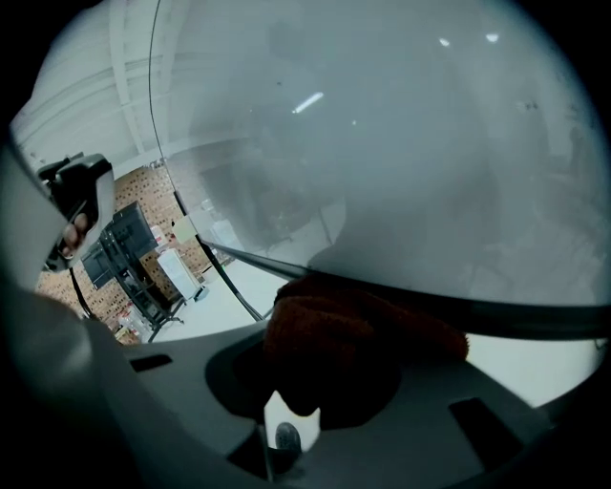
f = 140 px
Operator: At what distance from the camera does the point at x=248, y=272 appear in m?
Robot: 2.0
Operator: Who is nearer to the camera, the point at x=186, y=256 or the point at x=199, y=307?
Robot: point at x=199, y=307
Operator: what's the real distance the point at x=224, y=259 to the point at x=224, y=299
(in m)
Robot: 1.2
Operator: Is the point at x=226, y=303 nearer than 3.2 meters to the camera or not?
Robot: Yep.
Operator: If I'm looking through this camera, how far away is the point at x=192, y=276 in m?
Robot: 2.0
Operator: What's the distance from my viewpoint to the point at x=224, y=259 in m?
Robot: 2.7
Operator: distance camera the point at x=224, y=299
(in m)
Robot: 1.7
